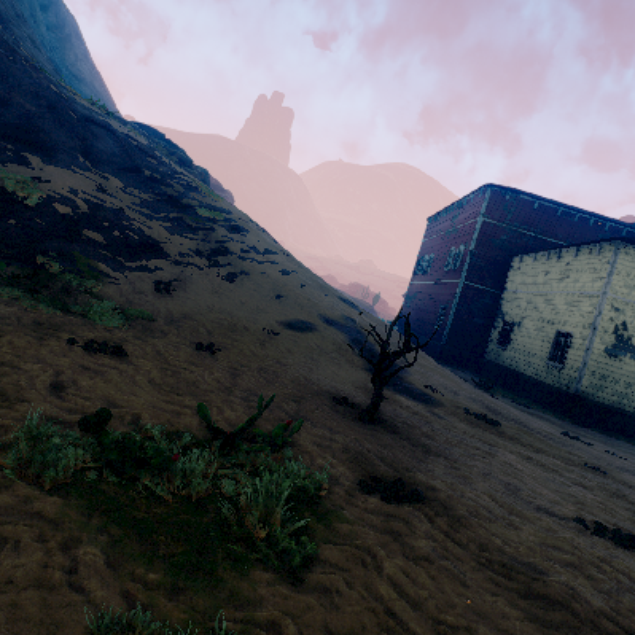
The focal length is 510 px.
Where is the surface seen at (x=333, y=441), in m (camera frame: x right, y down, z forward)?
(0.21, 1.62, 6.97)

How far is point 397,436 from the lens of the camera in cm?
830

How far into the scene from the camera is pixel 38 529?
10.4ft

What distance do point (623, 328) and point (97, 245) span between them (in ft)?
61.1

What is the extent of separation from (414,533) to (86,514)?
112 inches

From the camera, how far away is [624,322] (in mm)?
19474

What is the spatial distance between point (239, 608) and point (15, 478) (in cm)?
178

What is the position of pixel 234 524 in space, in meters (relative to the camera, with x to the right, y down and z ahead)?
(-0.61, 1.49, 3.90)

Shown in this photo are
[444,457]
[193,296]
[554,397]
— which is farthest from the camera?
[554,397]

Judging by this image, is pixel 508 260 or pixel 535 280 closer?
pixel 535 280

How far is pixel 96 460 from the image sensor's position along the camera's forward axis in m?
4.25

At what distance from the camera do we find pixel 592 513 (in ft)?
24.5

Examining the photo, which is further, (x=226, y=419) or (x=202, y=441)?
(x=226, y=419)

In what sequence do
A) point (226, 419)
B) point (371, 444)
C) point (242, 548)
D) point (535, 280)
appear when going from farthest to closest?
point (535, 280) → point (371, 444) → point (226, 419) → point (242, 548)

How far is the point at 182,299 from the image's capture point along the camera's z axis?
13637mm

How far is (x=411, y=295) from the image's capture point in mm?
44352

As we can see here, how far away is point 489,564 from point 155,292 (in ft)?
36.0

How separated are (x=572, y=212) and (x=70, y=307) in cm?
2965

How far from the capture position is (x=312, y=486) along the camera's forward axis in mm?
4895

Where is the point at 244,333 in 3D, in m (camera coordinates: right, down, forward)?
(-1.81, 0.34, 12.72)

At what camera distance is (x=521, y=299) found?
26704 mm

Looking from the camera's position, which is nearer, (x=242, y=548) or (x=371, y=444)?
(x=242, y=548)

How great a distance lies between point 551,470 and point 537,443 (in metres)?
2.35
